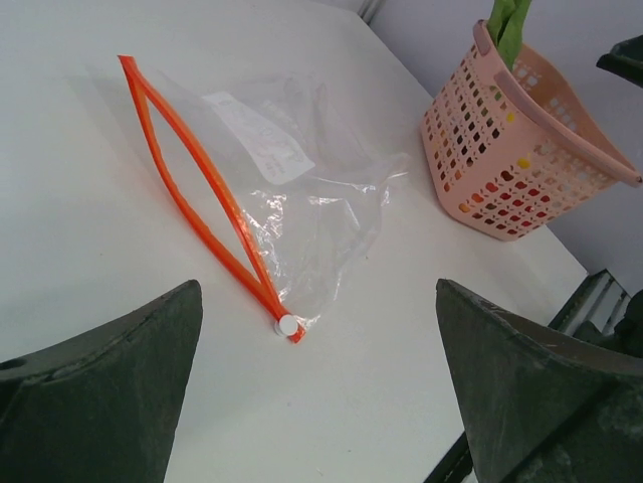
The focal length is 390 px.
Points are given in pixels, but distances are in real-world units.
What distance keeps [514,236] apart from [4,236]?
0.557m

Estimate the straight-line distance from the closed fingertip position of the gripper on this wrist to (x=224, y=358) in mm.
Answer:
149

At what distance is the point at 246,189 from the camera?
0.357 metres

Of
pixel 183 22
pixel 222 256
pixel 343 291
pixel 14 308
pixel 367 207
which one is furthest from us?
pixel 183 22

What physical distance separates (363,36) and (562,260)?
560 millimetres

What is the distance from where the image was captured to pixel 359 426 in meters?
0.289

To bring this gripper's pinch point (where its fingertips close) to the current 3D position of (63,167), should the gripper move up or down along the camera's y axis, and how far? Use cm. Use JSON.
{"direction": "up", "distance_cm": 7.5}

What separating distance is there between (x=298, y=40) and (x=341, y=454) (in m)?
0.588

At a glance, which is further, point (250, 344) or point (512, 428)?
point (250, 344)

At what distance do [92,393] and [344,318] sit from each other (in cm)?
27.2

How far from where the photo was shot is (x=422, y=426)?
1.039 ft

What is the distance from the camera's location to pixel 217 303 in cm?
28.9

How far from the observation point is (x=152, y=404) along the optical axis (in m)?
0.105

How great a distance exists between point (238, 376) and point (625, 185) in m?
0.694

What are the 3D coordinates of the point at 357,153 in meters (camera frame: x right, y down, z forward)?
(0.042, -0.114, 0.501)

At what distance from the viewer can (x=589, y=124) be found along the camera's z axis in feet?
1.792

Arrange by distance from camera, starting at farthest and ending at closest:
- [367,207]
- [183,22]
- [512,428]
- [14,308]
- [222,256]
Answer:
[183,22] > [367,207] > [222,256] > [14,308] > [512,428]

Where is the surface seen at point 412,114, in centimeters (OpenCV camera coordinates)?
(15.2, -22.1, 67.5)

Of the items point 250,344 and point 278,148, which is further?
point 278,148

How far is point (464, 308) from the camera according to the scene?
12.0 centimetres

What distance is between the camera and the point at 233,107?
34.3 centimetres

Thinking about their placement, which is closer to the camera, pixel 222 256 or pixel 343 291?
pixel 222 256

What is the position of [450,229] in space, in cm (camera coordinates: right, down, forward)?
(16.5, -1.6, 51.2)

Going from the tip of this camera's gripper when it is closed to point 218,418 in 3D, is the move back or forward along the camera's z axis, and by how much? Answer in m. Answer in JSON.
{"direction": "forward", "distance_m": 0.095}

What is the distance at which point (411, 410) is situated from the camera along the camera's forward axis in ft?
1.050

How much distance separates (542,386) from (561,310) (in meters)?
0.545

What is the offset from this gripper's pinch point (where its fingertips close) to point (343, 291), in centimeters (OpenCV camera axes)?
(1.9, 2.6, 20.6)
